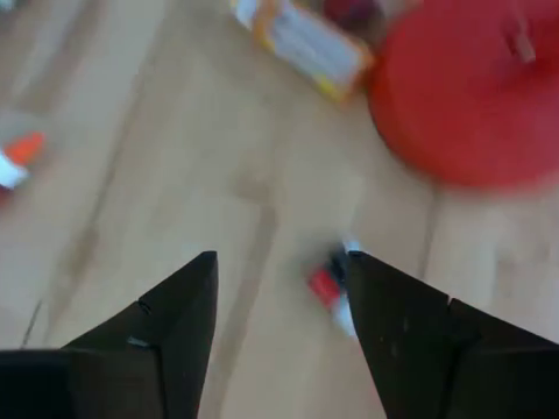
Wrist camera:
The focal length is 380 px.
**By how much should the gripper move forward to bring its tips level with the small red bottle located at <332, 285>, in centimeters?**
About 9.0 centimeters.

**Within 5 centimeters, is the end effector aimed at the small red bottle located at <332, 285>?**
no

